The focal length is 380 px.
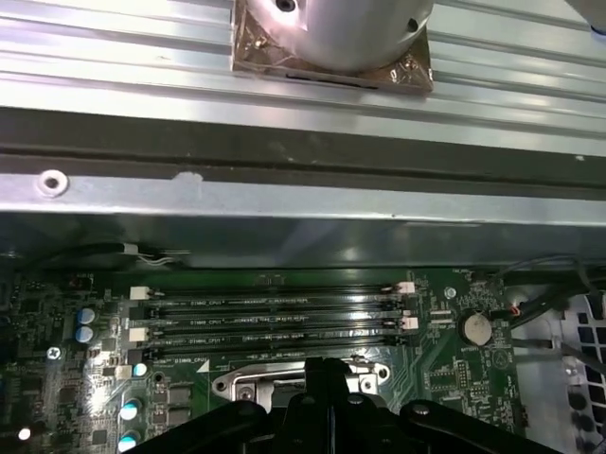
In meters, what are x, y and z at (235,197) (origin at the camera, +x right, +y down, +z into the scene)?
(-0.013, -0.007, 0.072)

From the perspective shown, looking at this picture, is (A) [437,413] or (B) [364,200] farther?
(A) [437,413]

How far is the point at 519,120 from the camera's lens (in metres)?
0.32

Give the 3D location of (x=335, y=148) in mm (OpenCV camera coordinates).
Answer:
(7, -17, 77)

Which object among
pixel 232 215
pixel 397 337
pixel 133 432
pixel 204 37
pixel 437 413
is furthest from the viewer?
pixel 204 37

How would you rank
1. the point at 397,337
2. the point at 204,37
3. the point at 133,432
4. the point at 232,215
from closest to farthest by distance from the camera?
the point at 232,215 → the point at 133,432 → the point at 397,337 → the point at 204,37

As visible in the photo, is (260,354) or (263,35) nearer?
(260,354)

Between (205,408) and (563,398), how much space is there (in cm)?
24.7

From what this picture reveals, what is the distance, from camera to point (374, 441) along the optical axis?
0.09 m

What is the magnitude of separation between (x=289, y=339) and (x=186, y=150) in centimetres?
16.3

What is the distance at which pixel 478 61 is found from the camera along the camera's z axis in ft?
1.05

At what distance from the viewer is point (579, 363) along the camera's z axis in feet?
0.87

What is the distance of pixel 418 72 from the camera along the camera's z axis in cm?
29.5

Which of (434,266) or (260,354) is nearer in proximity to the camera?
(260,354)

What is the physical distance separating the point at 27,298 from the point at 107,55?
16.1 cm

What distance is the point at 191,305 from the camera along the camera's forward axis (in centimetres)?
20.6

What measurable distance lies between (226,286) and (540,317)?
0.23 m

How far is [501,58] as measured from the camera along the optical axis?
328mm

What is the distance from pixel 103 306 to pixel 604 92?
0.45 m

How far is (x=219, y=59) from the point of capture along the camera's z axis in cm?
26.7

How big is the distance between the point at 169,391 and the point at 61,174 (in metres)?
0.16

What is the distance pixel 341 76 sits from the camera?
27.8 cm

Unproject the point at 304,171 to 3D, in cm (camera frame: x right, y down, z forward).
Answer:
(0.1, -1.2, 7.7)
